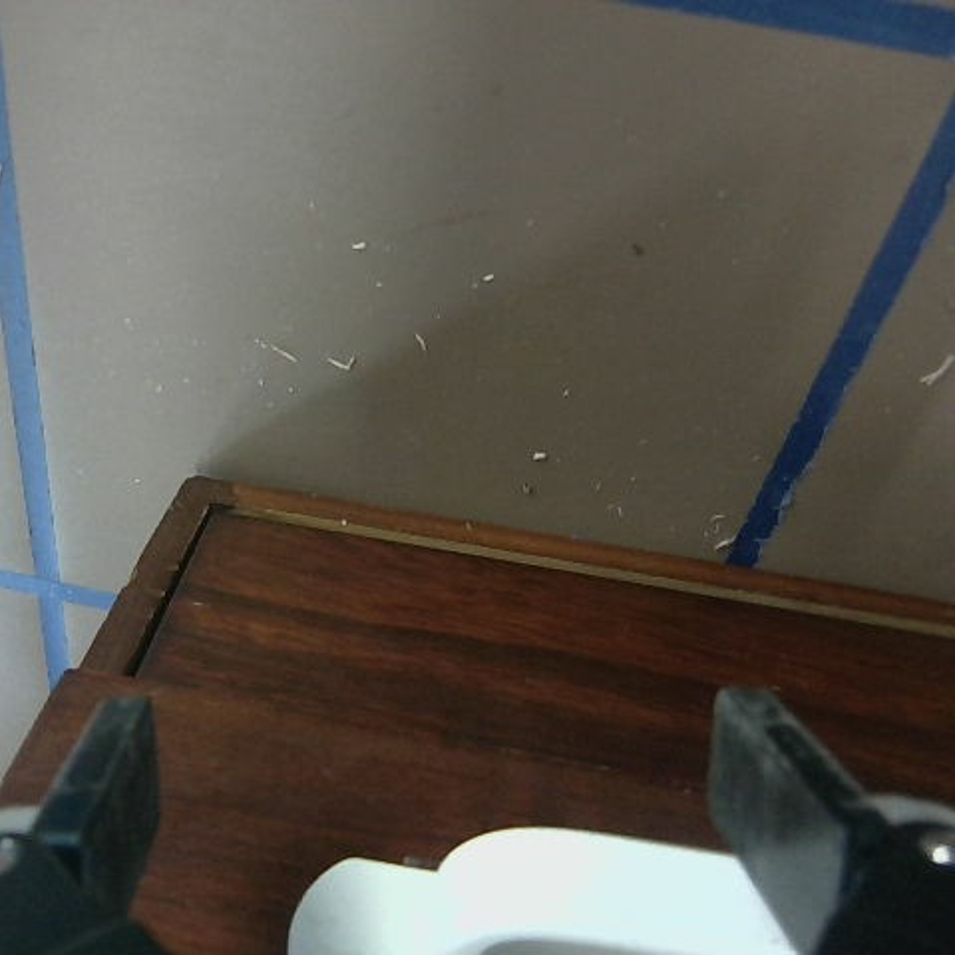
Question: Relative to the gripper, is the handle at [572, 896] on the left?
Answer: no

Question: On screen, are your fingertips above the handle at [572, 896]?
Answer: Yes.

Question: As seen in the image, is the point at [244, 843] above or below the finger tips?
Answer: The point at [244, 843] appears below the finger tips in the image.

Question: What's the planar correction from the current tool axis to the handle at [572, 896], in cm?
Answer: Shift 2.9 cm right and 4.9 cm down.

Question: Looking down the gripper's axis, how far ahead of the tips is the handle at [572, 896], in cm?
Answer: Around 1.5 cm forward.

